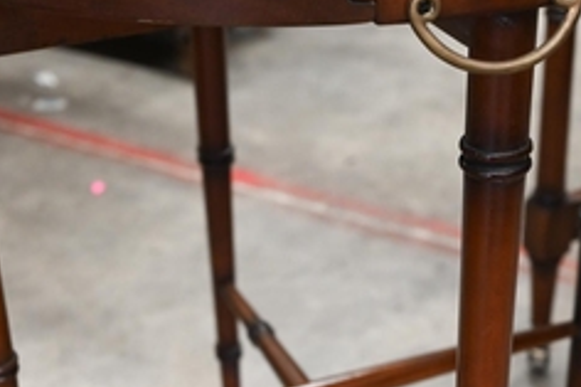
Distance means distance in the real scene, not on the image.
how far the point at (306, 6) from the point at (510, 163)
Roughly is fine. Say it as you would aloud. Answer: Seventeen centimetres.
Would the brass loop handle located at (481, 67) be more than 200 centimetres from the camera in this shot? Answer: No.
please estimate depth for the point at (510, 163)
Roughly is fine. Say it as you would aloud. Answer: One hundred thirty-one centimetres.
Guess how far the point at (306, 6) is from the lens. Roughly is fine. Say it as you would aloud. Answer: One hundred twenty-four centimetres.
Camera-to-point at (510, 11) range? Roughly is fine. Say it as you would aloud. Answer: One hundred twenty-six centimetres.
